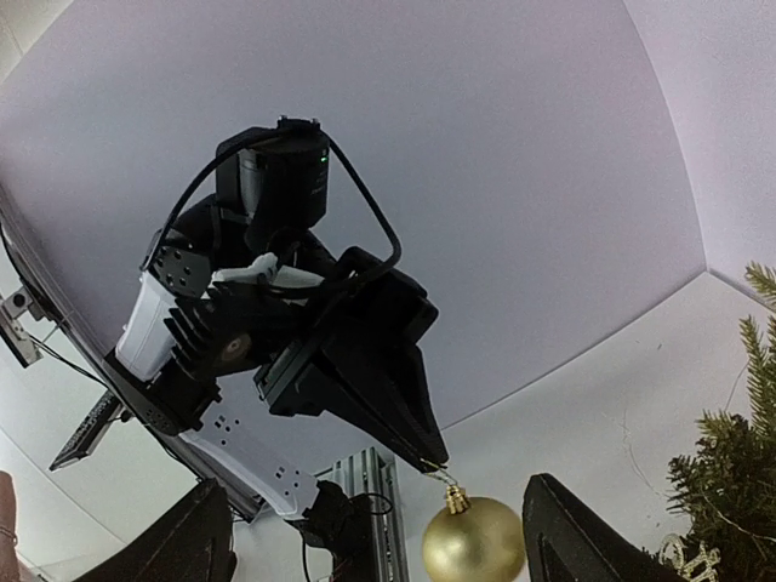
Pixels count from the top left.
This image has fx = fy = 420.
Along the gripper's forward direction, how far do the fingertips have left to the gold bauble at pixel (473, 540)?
About 0.033 m.

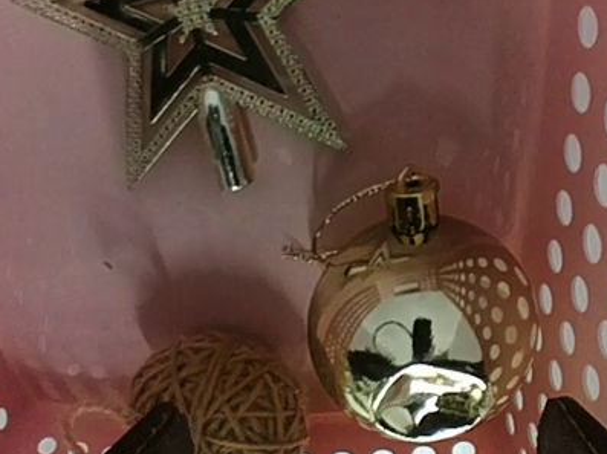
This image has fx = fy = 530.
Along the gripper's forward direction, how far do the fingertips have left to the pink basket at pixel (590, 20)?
About 0.043 m.

